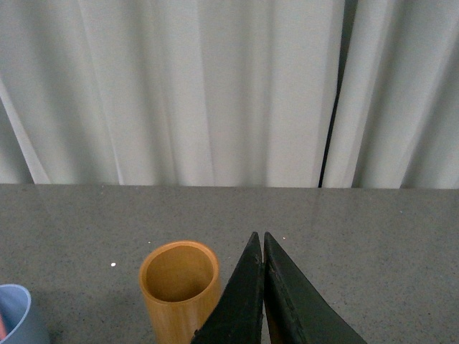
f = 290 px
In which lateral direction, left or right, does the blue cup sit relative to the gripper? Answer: left
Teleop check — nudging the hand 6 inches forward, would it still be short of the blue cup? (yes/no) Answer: no
